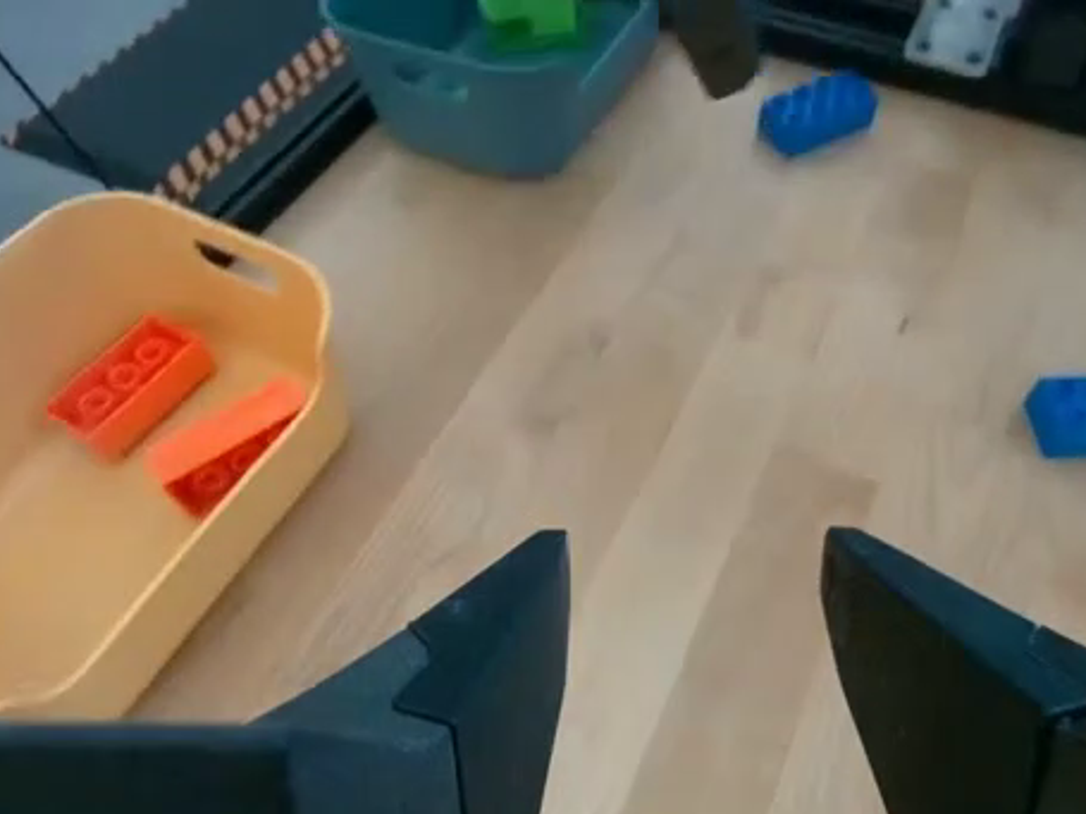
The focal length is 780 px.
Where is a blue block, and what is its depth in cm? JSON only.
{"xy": [815, 115], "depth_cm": 44.0}
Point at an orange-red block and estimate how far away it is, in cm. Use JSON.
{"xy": [208, 452], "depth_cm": 30.8}
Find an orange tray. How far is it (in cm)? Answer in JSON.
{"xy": [44, 574], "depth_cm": 31.3}
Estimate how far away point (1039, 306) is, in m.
0.388
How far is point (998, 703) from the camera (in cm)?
6.4
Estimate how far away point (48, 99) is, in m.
1.783
